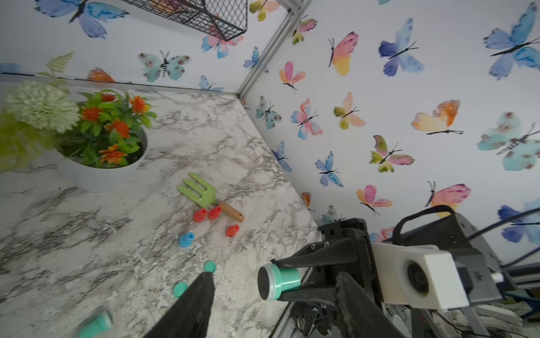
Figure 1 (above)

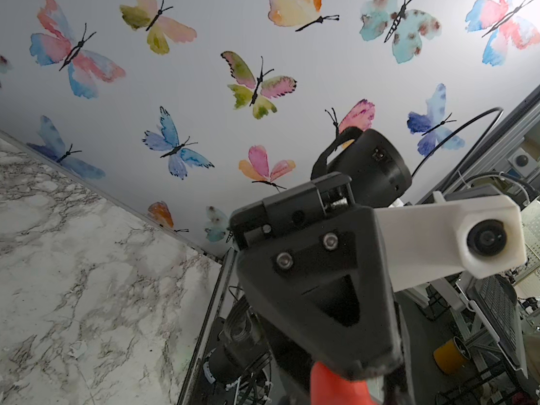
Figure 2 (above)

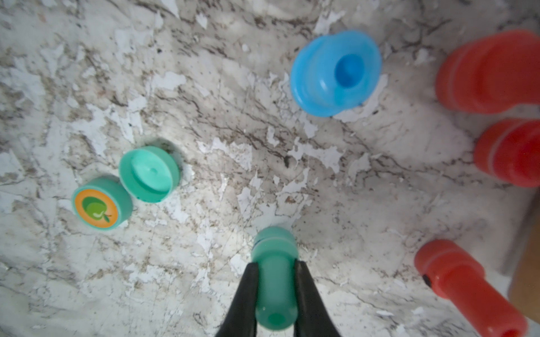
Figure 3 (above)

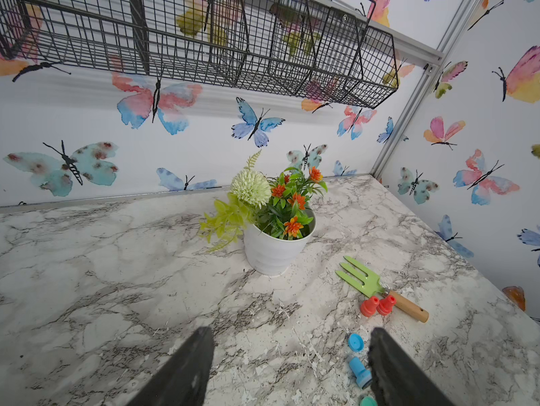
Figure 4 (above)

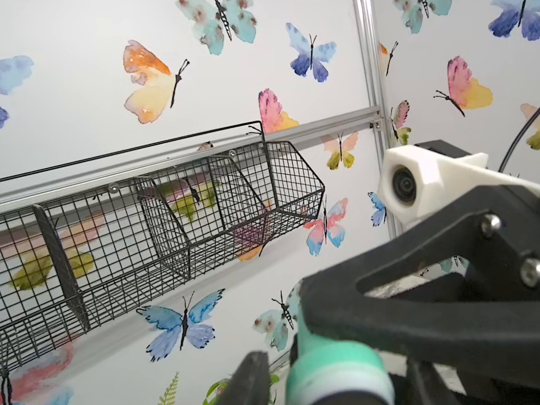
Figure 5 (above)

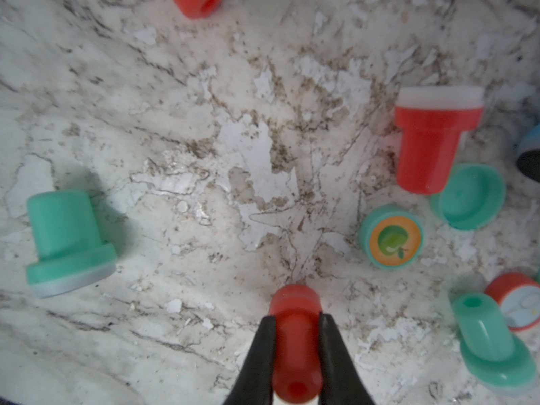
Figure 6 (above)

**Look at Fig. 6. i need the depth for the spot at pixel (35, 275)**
0.087 metres

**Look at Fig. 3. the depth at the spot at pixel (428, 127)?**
0.088 metres

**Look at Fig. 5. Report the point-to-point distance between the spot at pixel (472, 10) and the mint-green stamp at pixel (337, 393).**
0.739 metres

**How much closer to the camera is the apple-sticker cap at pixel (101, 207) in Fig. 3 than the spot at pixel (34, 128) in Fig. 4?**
0.299 metres

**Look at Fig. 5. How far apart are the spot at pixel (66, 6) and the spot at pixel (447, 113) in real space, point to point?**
0.691 metres

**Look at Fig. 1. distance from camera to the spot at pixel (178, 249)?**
0.411 metres

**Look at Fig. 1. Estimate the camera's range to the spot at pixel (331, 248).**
0.173 metres

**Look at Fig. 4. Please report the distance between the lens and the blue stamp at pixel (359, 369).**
0.336 metres

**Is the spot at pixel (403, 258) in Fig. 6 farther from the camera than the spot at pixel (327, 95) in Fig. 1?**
Nope

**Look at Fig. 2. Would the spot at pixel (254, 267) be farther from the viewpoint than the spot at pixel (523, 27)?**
Nope

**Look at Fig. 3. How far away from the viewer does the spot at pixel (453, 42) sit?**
0.077 metres

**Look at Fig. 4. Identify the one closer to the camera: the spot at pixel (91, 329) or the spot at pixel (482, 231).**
The spot at pixel (91, 329)

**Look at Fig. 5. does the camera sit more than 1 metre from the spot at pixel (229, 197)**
Nope

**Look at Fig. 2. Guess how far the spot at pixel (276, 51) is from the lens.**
0.645 metres

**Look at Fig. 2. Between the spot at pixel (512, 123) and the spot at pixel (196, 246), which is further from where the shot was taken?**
The spot at pixel (196, 246)

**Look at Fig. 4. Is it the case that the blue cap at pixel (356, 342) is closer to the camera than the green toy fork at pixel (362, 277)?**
Yep

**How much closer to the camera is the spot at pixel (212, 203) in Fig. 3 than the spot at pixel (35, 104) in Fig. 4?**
0.277 metres

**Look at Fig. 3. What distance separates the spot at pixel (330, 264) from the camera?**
0.116 metres

